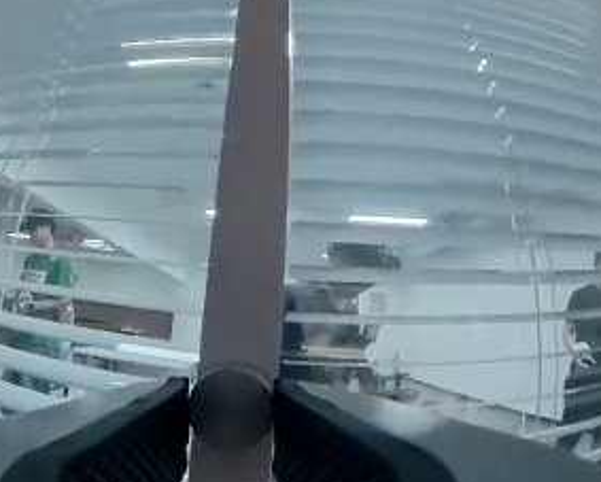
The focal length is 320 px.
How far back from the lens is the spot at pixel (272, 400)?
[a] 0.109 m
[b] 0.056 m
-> a
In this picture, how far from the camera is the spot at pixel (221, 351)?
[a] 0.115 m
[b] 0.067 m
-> a
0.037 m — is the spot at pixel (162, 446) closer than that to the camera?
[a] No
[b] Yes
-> a
